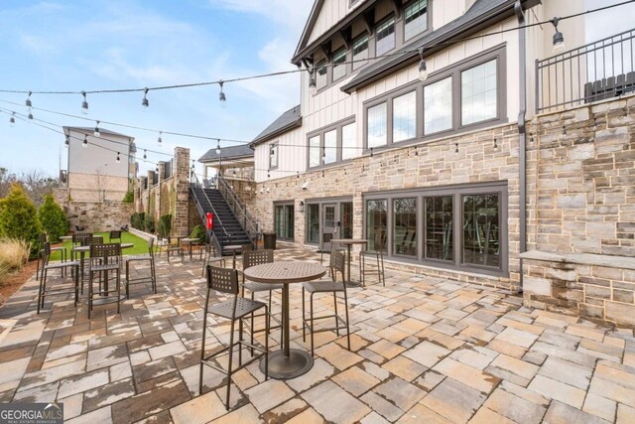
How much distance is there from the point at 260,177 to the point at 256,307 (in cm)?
1148

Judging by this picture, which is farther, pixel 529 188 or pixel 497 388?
pixel 529 188

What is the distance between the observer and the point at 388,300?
15.2 ft

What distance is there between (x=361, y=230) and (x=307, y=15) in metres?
9.24

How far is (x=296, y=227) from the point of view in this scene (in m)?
11.0

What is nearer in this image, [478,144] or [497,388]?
[497,388]

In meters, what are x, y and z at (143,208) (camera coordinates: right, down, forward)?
(-11.32, -0.26, 17.14)

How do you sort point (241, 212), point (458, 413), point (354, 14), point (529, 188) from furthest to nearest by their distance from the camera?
point (241, 212) → point (354, 14) → point (529, 188) → point (458, 413)

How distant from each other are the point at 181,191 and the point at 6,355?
9.45 meters

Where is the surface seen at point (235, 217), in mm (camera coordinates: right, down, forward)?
(-3627, 264, 11688)

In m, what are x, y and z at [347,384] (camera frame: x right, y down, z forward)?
(0.27, 1.52, 2.32)

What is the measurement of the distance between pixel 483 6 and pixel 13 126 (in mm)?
12021

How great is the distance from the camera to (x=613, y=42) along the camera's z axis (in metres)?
4.44

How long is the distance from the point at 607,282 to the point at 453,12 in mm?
6440

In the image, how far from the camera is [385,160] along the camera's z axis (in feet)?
23.6

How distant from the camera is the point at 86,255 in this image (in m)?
8.48

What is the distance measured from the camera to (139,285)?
5.66 m

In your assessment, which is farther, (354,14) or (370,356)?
(354,14)

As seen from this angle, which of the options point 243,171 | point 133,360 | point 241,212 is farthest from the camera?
point 243,171

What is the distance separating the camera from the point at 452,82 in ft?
19.5

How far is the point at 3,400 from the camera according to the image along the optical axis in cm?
213

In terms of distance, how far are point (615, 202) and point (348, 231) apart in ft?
19.7

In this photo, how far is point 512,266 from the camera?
5012mm
